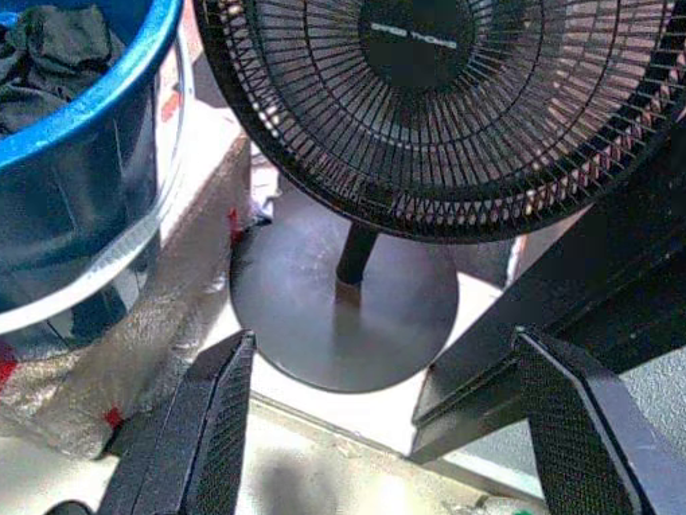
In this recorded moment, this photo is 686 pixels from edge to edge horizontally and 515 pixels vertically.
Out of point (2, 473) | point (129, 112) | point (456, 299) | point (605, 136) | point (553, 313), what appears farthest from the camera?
point (456, 299)

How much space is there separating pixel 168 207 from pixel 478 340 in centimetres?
35.6

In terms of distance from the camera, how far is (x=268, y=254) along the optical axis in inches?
30.31

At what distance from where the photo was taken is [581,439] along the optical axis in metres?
0.08

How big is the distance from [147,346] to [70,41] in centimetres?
30.0

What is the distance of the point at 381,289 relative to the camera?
2.527ft

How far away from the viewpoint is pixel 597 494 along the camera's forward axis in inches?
3.06

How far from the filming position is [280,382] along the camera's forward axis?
70.1 centimetres

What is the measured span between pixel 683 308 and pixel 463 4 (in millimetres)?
218

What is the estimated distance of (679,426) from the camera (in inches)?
13.85

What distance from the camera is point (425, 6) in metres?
0.35

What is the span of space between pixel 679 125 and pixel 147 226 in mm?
336

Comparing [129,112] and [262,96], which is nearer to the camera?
[129,112]

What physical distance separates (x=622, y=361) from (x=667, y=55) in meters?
0.18

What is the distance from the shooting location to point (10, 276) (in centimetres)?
29.8

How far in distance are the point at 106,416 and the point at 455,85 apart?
47.2cm

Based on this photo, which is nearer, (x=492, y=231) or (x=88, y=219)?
(x=88, y=219)

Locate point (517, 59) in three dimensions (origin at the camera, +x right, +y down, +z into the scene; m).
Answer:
(0.113, -0.128, 0.357)

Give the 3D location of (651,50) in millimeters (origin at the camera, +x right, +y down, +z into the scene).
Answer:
(180, -120, 323)

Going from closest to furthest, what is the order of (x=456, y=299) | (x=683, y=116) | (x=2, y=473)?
(x=683, y=116), (x=2, y=473), (x=456, y=299)

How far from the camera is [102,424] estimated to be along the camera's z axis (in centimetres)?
56.7

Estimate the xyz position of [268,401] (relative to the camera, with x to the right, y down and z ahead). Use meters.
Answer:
(-0.096, 0.187, 0.700)

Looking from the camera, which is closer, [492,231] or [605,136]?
[605,136]
